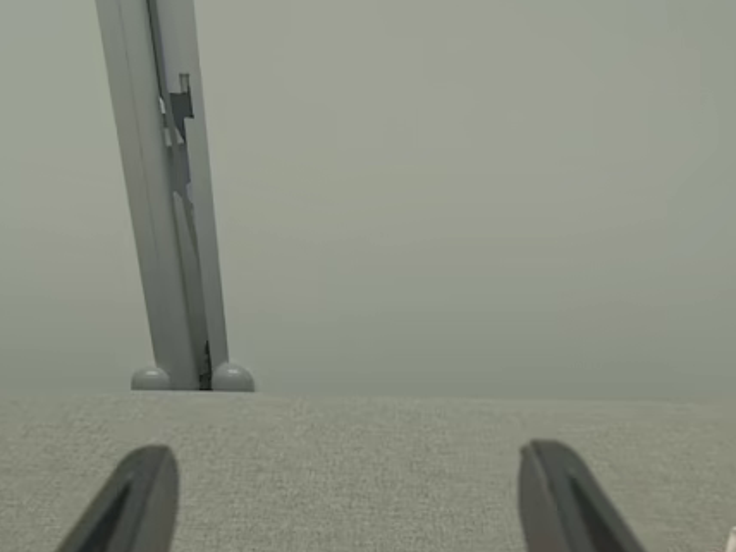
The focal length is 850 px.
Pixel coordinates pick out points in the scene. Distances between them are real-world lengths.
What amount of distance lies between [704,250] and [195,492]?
1.626 ft

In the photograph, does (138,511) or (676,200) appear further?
(676,200)

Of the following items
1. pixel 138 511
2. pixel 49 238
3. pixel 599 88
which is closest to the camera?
pixel 138 511

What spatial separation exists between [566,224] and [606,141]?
0.231 feet

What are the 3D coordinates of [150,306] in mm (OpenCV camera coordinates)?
(-201, 29, 772)

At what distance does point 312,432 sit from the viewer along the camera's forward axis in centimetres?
43.8

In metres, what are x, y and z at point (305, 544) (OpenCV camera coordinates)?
(-0.027, 0.110, 0.338)

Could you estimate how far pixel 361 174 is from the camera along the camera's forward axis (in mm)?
715

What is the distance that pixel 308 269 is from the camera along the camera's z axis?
0.75 m

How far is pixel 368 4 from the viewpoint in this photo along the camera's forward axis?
0.67m

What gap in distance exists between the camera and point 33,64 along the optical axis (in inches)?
27.40

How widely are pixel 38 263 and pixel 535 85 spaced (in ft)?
1.48

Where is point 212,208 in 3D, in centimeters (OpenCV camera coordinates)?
(-13.6, -5.6, 74.0)

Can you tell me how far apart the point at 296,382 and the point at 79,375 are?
20.9 centimetres

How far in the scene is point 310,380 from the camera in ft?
2.60

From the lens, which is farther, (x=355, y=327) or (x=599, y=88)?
(x=355, y=327)

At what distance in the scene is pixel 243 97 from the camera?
702mm

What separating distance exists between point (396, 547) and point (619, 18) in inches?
18.26

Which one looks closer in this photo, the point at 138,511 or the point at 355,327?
the point at 138,511

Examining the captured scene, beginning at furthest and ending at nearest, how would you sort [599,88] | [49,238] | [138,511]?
[49,238] > [599,88] > [138,511]

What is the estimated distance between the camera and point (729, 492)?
38.6 cm

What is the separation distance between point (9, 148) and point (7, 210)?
0.183 ft

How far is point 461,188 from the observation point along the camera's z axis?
70.9cm
